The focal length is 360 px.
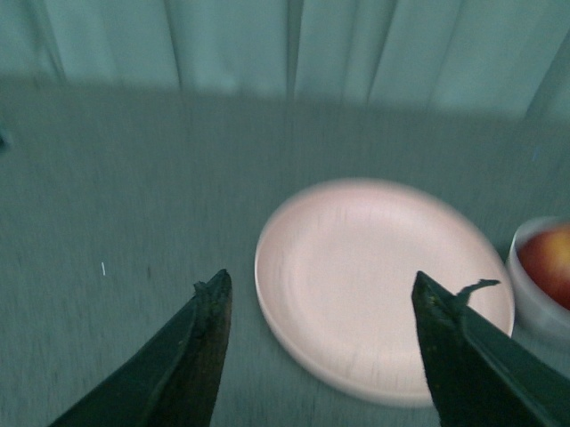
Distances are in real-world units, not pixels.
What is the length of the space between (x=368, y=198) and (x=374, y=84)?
0.27m

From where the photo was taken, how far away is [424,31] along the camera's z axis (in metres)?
0.52

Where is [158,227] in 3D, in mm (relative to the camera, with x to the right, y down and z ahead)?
(-136, 9, 383)

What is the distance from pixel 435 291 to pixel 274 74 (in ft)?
1.88

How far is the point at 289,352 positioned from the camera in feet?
0.90

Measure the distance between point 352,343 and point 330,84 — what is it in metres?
0.45

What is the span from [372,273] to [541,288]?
0.14m

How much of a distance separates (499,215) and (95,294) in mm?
447

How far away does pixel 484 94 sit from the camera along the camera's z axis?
58.6 centimetres

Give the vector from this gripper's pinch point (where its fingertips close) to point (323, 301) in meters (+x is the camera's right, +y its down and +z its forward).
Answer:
(0.025, 0.056, 0.218)

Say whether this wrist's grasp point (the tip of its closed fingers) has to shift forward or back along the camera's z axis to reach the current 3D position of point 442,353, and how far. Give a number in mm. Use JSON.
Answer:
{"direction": "back", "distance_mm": 19}

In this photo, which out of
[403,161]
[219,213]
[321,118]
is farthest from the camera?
[321,118]

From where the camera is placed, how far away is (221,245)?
1.206 feet

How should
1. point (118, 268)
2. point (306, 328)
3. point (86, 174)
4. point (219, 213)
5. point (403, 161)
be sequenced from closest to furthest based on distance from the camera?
point (306, 328)
point (118, 268)
point (219, 213)
point (86, 174)
point (403, 161)

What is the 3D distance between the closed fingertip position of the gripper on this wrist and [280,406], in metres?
0.20

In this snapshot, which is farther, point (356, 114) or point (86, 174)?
point (356, 114)

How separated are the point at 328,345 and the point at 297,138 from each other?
0.32 metres

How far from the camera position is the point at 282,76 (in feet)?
1.96

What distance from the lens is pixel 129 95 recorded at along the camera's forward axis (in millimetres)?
595

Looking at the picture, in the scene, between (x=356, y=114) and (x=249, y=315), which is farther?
(x=356, y=114)

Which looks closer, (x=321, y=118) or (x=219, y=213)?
(x=219, y=213)

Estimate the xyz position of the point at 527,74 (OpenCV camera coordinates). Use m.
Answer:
(0.385, -0.229, 0.557)

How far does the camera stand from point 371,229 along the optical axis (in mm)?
386

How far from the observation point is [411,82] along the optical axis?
1.893 feet

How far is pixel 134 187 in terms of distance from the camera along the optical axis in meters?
0.43

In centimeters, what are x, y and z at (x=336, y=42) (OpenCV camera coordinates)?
(7.9, -27.2, 54.5)

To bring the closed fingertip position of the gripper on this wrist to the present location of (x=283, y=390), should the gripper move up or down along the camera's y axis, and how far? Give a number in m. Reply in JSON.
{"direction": "down", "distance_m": 0.112}
